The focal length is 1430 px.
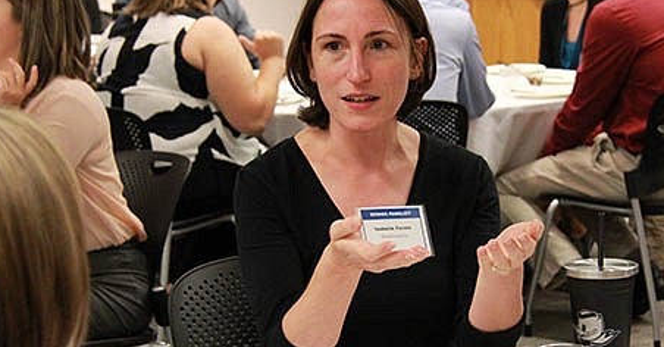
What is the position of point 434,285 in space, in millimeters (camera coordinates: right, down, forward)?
(186, 205, 2593)

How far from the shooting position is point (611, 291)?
86.2 inches

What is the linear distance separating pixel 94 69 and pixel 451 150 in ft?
9.78

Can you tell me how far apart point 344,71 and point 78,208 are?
4.31 ft

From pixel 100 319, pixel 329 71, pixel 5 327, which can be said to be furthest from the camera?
pixel 100 319

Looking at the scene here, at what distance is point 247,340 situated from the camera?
2.69 metres

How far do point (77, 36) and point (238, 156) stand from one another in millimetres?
1378

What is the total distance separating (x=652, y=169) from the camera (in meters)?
5.14

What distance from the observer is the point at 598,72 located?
5.26 m

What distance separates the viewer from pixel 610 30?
17.2ft

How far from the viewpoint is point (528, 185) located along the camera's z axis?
544 cm

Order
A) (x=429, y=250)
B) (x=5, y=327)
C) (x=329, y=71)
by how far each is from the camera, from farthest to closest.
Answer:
(x=329, y=71), (x=429, y=250), (x=5, y=327)

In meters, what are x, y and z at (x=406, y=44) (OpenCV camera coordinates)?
(0.14, -0.25, 2.77)

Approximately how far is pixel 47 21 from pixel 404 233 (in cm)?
204

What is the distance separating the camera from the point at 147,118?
5174 mm

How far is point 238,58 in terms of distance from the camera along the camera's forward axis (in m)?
5.05

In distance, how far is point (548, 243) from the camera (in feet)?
17.9

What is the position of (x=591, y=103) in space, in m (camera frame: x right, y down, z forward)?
(0.97, -0.26, 5.31)

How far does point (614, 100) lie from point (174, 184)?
2006 mm

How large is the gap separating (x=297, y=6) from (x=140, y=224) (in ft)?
26.2

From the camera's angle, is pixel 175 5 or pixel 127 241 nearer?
pixel 127 241

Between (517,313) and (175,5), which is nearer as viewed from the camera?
(517,313)
